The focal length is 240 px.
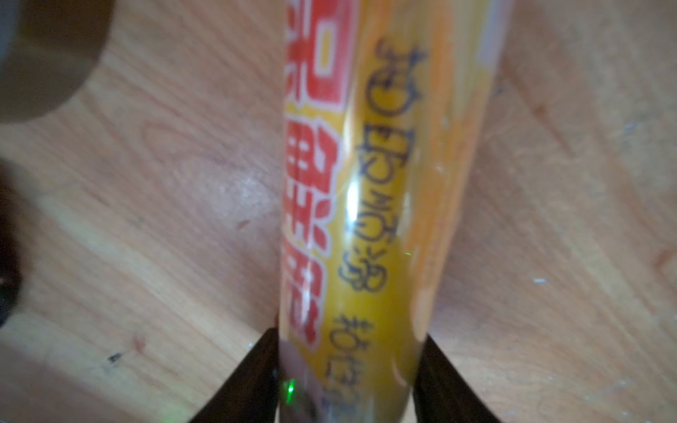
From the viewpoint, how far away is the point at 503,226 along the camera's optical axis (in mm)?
84

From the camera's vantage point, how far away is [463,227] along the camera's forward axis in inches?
3.29

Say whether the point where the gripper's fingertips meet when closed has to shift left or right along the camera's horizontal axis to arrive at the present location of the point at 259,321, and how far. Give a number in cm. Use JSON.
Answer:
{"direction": "left", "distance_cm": 3.4}

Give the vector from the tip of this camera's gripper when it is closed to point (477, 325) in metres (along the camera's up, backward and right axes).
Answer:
(0.004, -0.002, 0.056)

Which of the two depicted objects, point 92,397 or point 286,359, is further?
point 92,397

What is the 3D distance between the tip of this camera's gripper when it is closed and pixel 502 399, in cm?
8.5

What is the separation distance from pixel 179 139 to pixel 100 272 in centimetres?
6.1

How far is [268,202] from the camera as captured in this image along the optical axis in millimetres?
80

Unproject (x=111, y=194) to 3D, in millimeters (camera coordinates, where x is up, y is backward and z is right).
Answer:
(3, -80, -77)

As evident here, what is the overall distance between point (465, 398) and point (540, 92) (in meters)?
0.08

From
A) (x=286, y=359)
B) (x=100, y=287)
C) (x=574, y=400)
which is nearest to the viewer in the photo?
(x=286, y=359)

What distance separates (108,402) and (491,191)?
18.7cm

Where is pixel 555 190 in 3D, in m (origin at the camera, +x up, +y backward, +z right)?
(0.005, -0.080, 0.072)

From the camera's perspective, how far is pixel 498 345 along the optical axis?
0.10 meters

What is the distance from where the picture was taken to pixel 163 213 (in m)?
0.08

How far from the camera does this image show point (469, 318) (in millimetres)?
96

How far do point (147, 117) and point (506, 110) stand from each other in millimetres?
109

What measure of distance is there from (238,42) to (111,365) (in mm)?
137

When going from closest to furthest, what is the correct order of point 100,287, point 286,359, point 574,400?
1. point 286,359
2. point 100,287
3. point 574,400

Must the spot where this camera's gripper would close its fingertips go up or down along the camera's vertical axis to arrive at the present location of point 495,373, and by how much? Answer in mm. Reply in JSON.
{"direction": "down", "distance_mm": 20}

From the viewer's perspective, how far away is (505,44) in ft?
0.22

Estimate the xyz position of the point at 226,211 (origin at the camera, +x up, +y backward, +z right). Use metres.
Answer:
(-0.002, -0.081, -0.040)

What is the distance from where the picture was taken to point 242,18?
6.4 centimetres

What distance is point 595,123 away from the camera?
73 mm

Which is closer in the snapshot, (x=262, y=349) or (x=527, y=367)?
(x=262, y=349)

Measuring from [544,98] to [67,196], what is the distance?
15.6 centimetres

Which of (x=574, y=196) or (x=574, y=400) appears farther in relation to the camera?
(x=574, y=400)
